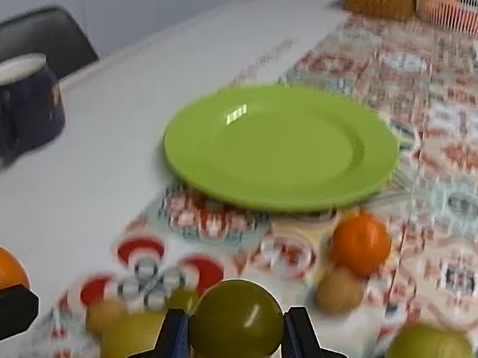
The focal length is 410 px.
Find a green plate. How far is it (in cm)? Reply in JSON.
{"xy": [249, 146], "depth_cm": 38.9}
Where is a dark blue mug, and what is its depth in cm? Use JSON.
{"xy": [21, 89], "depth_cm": 36.1}
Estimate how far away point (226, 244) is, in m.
0.297
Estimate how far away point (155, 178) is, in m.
0.361
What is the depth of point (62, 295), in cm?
25.9
